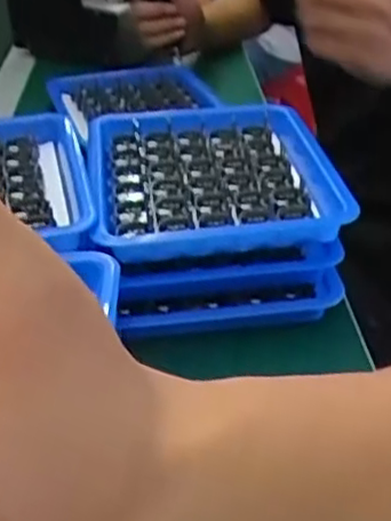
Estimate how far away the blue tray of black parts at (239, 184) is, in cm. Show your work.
Opposite edges: (91, 237), (359, 213)
Actual span ≈ 20.3 cm
Span in pixels = sqrt((359 - 91)^2 + (237 - 213)^2) = 269 px
Focal length ≈ 730 px
Depth = focal length * actual span / span in pixels = 730 * 20.3 / 269 = 55.1 cm
